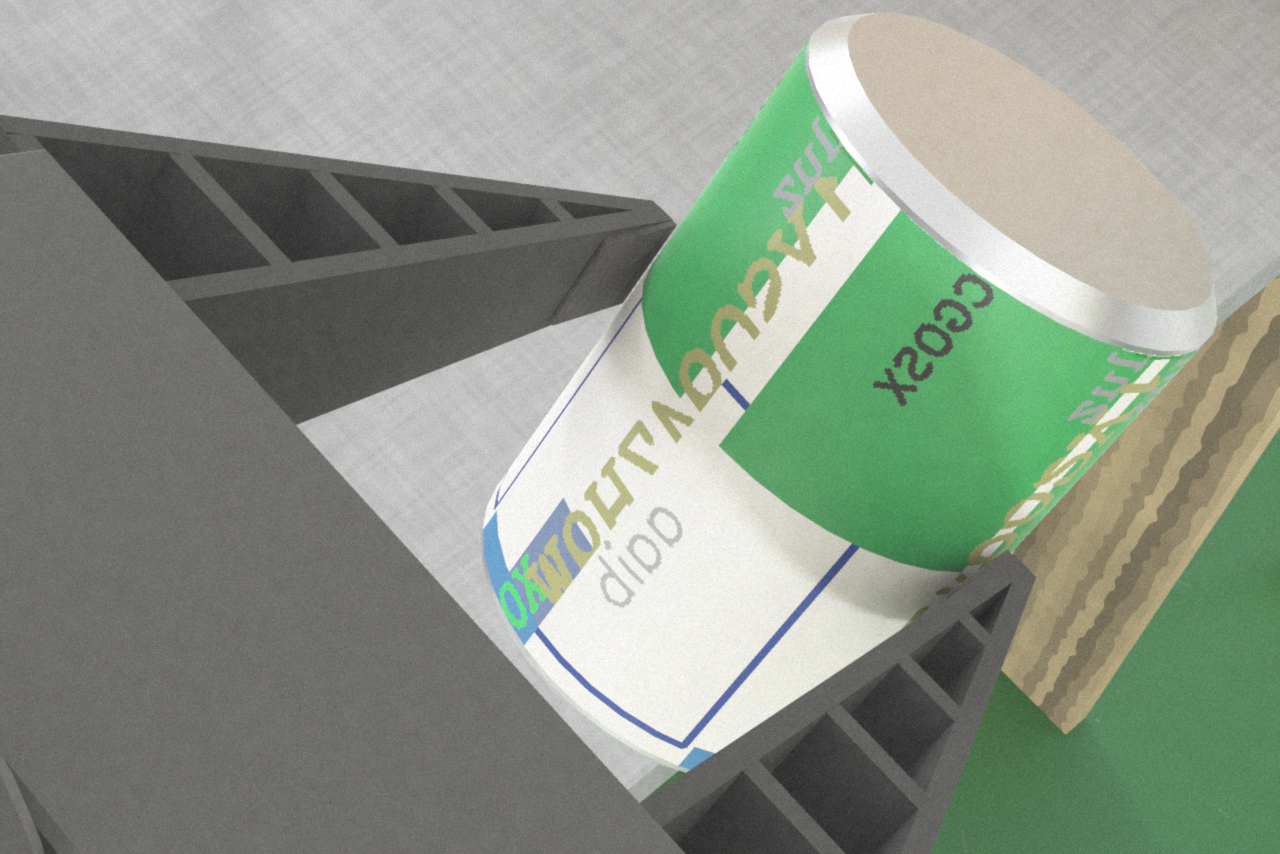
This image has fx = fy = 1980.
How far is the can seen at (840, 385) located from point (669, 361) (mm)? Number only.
30

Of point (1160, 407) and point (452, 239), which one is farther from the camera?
point (1160, 407)

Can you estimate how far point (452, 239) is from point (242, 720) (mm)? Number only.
113

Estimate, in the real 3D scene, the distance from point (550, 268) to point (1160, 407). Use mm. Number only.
778

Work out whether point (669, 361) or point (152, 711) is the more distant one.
point (669, 361)

